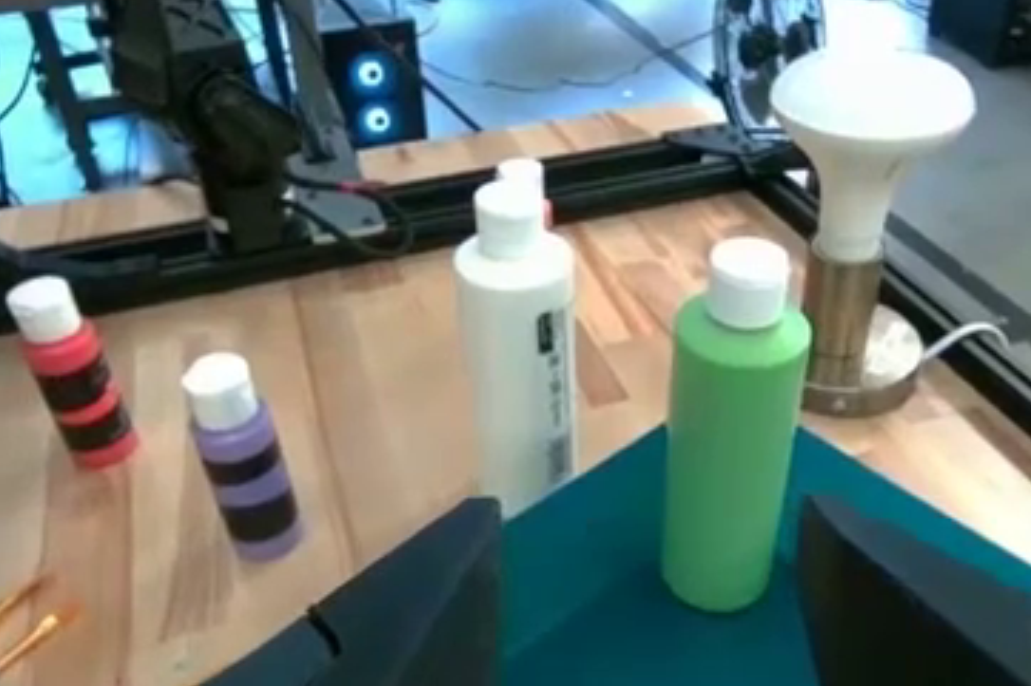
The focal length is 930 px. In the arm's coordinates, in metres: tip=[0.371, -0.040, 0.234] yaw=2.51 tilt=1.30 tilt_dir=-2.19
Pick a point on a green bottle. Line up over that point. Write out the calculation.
Green bottle: pixel (741, 331)
Where the gripper would land: below the picture
Gap right in the picture: about 0.039 m
Gap up in the picture: about 0.196 m
Picture right, in the arm's axes = (cos(yaw), sin(yaw)) = (cos(2.51), sin(2.51)) = (-0.807, 0.590)
Picture up, in the arm's axes = (-sin(yaw), cos(yaw)) = (-0.590, -0.807)
Move = gap right * picture right + gap up * picture up = 0.039 * (-0.807, 0.590) + 0.196 * (-0.590, -0.807) = (-0.147, -0.135) m
Goal = tip + move = (0.371, -0.040) + (-0.147, -0.135) = (0.224, -0.175) m
Distance to move = sqrt((-0.147)^2 + (-0.135)^2) = 0.200 m
Lined up before moving (within 0.02 m)? 0.200 >= 0.02, so no
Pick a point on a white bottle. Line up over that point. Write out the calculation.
White bottle: pixel (514, 263)
Where the gripper would land: below the picture
Gap right in the picture: about -0.044 m
Gap up in the picture: about 0.250 m
Picture right, in the arm's axes = (cos(yaw), sin(yaw)) = (cos(2.51), sin(2.51)) = (-0.807, 0.590)
Picture up, in the arm's axes = (-sin(yaw), cos(yaw)) = (-0.590, -0.807)
Move = gap right * picture right + gap up * picture up = -0.044 * (-0.807, 0.590) + 0.250 * (-0.590, -0.807) = (-0.112, -0.228) m
Goal = tip + move = (0.371, -0.040) + (-0.112, -0.228) = (0.259, -0.268) m
Distance to move = sqrt((-0.112)^2 + (-0.228)^2) = 0.254 m
Lined up before moving (within 0.02 m)? 0.254 >= 0.02, so no
